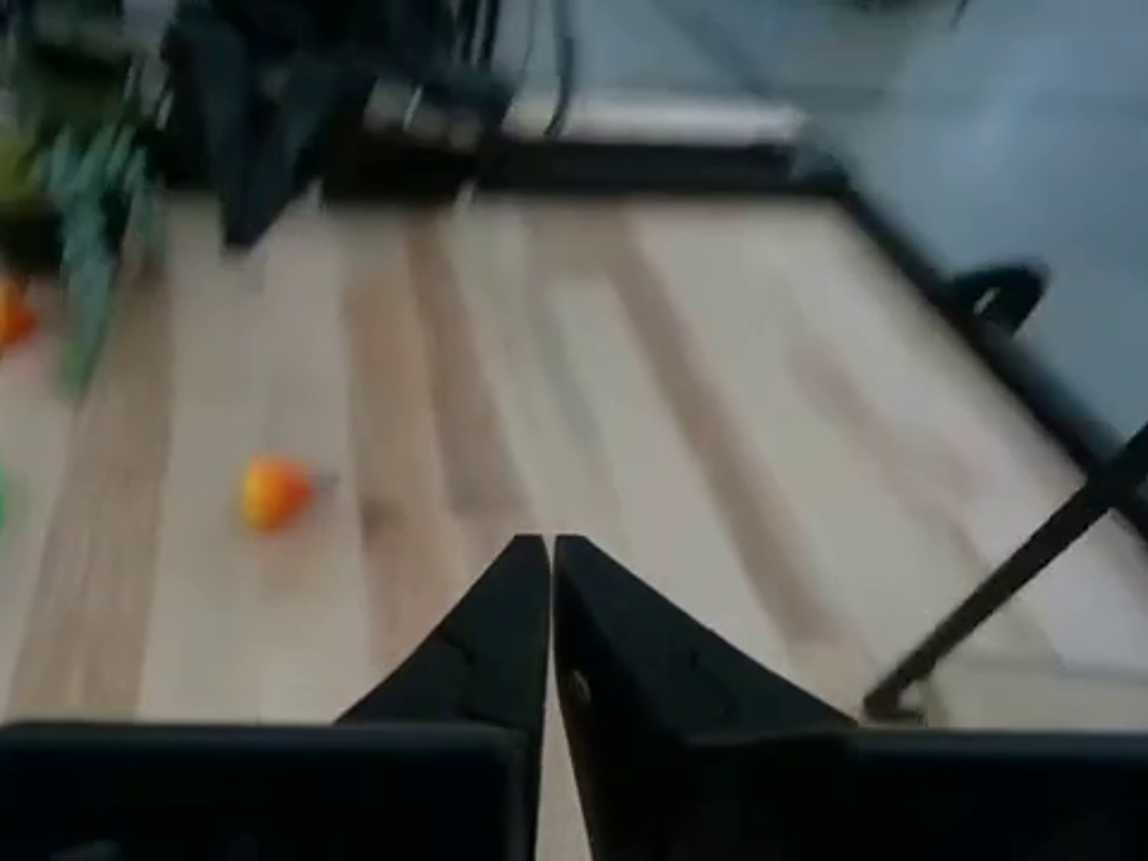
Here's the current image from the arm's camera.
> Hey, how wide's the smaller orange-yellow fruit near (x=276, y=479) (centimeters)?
Approx. 3.0 centimeters.
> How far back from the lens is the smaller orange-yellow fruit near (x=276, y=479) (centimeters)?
Approx. 34.2 centimeters.
